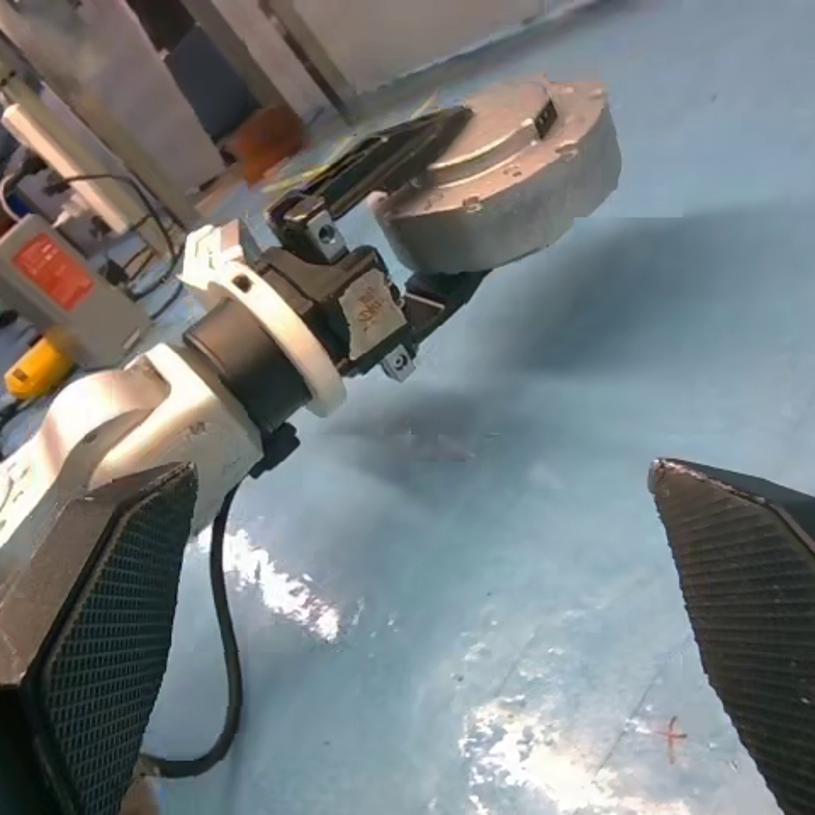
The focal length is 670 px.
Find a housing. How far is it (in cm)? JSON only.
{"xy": [501, 162], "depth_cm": 22.2}
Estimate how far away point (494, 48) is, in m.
0.661
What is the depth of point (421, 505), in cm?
26.7
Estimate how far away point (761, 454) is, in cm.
19.4
